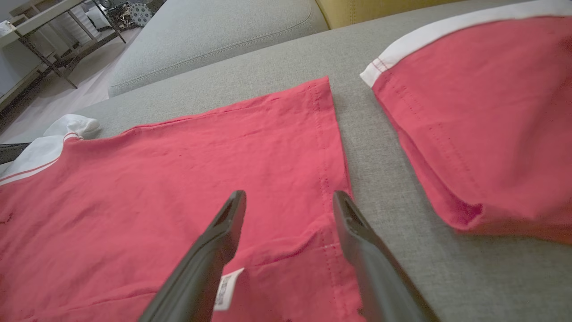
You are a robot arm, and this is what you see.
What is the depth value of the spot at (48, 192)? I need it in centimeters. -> 23.1 centimeters
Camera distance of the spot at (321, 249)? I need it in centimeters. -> 12.0 centimeters
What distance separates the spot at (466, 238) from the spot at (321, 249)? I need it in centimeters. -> 7.8 centimeters
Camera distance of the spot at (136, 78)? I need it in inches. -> 19.6 inches
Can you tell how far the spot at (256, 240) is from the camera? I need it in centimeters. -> 14.1 centimeters
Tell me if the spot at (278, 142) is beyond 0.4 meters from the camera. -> no
